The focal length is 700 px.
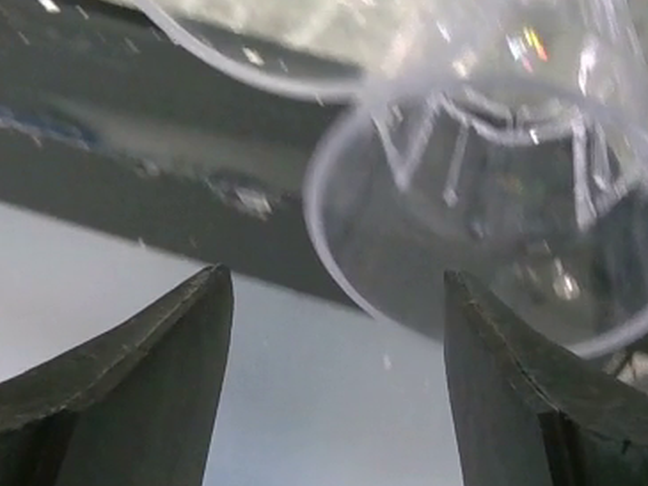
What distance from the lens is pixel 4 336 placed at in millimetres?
435

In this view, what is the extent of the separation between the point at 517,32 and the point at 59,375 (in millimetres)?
171

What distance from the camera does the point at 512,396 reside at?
0.082m

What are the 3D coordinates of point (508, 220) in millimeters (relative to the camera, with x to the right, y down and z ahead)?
(68, -8, 255)

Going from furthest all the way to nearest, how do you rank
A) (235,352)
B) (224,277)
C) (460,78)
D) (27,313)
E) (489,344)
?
(27,313) > (235,352) > (460,78) > (224,277) > (489,344)

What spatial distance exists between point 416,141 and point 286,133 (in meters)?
0.049

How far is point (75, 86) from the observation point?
10.83 inches

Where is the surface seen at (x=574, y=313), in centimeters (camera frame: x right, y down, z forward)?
(10.0, 2.8, 27.6)

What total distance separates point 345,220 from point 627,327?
0.394 ft

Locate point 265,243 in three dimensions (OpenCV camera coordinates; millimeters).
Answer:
(-25, 0, 305)

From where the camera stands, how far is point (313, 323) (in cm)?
33.6

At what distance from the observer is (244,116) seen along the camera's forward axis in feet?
0.857

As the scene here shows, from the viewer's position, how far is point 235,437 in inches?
17.39

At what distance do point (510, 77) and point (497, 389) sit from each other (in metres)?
0.154

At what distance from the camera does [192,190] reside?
29.5 cm

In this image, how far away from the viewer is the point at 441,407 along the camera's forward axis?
1.160 ft

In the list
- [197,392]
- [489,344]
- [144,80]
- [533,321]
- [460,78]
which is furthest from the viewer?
[533,321]

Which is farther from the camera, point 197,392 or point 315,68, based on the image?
point 315,68

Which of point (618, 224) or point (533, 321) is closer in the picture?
point (618, 224)

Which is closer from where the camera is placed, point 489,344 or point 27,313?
point 489,344

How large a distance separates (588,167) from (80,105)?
0.196m

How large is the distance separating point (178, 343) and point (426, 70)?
148 millimetres

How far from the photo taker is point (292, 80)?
24.2cm
